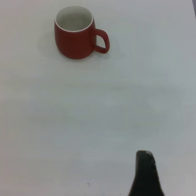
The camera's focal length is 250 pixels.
In this picture, how far from the camera is point column 39, row 40? -> 0.619 m
Is point column 130, row 98 farther from the camera than point column 133, row 30? -> no
Could you check which is nearer to the camera, the red cup at pixel column 75, row 32 or point column 86, row 61? -> the red cup at pixel column 75, row 32
Point column 42, row 13 or point column 141, row 78: which one is nearer the camera? -> point column 141, row 78
